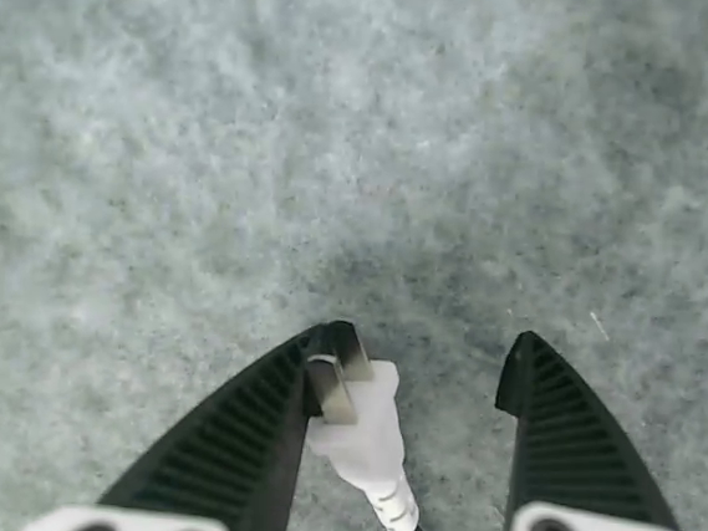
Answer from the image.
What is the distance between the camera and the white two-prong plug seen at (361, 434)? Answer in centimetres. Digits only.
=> 11.3
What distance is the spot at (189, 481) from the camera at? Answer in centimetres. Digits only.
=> 8.7
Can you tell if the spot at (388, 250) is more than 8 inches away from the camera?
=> No
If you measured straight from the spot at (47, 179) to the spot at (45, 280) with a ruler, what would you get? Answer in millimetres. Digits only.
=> 21
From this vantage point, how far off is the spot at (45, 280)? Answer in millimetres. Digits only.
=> 122
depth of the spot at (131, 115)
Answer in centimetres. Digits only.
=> 11.5
